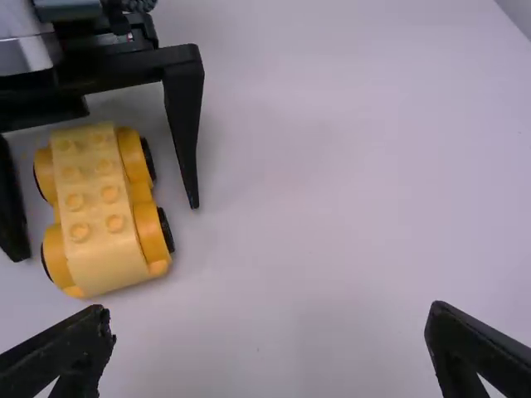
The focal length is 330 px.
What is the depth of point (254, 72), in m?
0.257
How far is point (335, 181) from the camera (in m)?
0.227
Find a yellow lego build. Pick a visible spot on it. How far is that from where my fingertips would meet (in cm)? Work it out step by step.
Where the fingertips would meet: pixel (268, 322), depth ≈ 9.5 cm
Yellow lego build: pixel (108, 242), depth ≈ 15.1 cm
Forward = object depth - fingertip depth = 15.1 - 9.5 = 5.6 cm
Right of the fingertips ≈ -7.5 cm
Down from the fingertips ≈ -1.6 cm
Total distance = sqrt(forward^2 + right^2 + down^2) = sqrt(5.6^2 + (-7.5)^2 + (-1.6)^2) = 9.5 cm
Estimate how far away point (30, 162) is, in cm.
20.2
